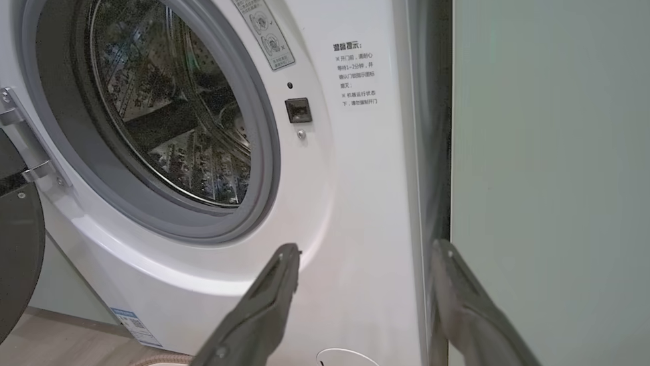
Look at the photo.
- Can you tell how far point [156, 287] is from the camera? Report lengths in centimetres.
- 54.1 centimetres
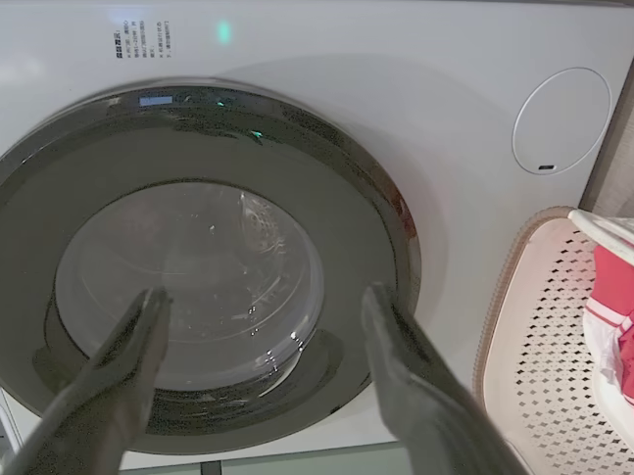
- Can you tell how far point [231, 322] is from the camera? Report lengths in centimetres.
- 59.0 centimetres
